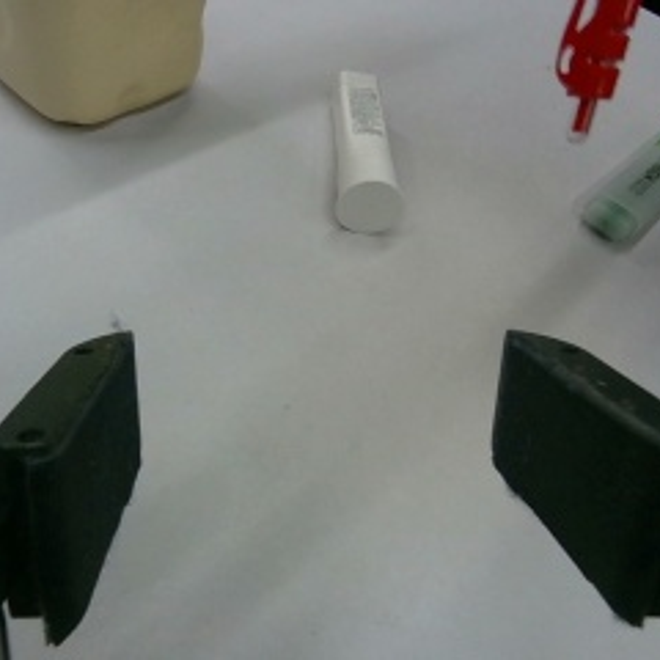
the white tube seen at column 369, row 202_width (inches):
0.8
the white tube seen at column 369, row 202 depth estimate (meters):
0.235
